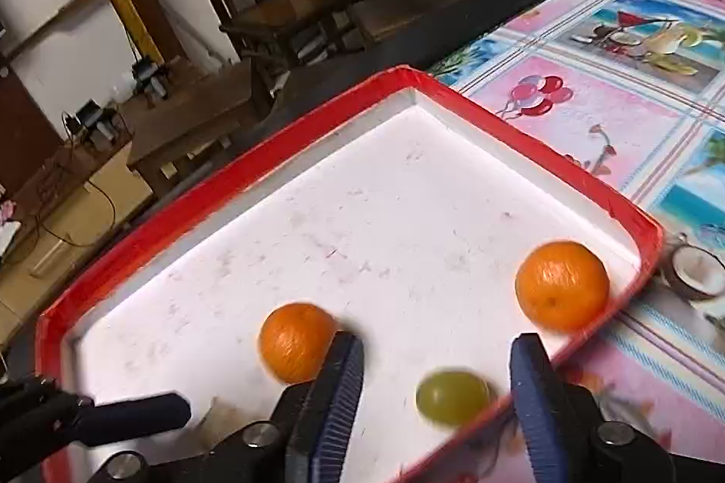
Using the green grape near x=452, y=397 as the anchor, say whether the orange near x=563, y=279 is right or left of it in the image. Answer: Right.
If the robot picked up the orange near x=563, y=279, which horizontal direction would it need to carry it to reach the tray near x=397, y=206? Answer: Left.
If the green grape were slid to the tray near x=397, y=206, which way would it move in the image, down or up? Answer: Up.
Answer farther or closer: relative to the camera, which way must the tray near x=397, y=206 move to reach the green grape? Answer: Closer.
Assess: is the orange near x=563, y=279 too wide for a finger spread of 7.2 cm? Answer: No.
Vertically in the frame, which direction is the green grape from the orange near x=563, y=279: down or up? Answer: Down.
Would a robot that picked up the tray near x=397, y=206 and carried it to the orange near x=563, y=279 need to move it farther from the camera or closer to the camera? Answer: Closer.
